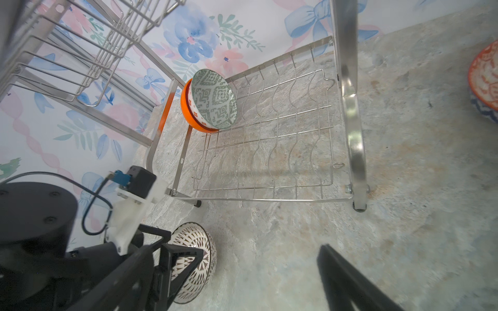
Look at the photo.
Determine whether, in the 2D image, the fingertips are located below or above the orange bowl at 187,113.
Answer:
Below
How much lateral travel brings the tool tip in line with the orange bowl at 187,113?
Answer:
Left: 8.8 centimeters
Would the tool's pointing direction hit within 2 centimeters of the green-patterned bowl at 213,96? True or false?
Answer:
False
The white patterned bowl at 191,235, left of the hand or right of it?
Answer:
Left
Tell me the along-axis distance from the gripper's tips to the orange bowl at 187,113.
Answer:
27.2 centimeters
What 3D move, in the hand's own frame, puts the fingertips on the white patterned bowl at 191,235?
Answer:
Left: 8.4 centimeters, then down: 19.5 centimeters, then forward: 17.6 centimeters
